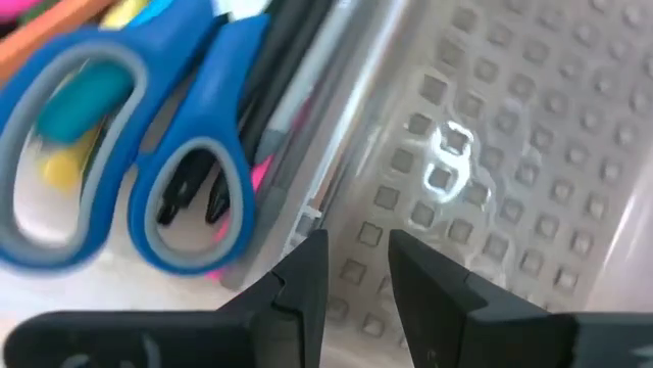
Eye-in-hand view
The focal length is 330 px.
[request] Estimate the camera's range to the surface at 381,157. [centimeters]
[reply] 14.7 centimeters.
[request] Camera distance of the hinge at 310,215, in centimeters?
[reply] 13.9 centimeters.
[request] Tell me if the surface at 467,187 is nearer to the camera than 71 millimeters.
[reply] No.
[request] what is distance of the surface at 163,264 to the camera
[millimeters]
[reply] 112 millimeters.
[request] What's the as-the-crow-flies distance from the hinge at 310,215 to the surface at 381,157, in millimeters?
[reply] 40 millimeters.
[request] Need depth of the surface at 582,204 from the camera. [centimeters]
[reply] 16.3 centimeters.
